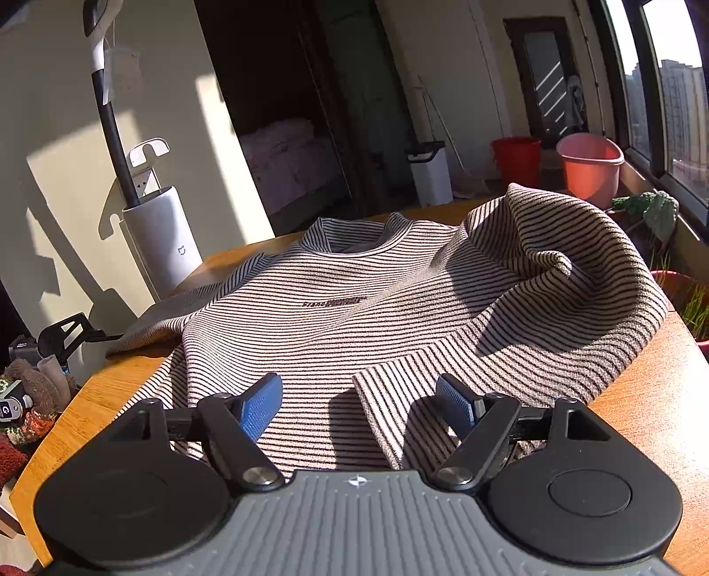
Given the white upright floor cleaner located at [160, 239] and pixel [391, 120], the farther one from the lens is pixel [391, 120].
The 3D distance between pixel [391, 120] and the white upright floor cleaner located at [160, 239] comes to 203 cm.
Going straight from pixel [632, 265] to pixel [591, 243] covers 3 cm.
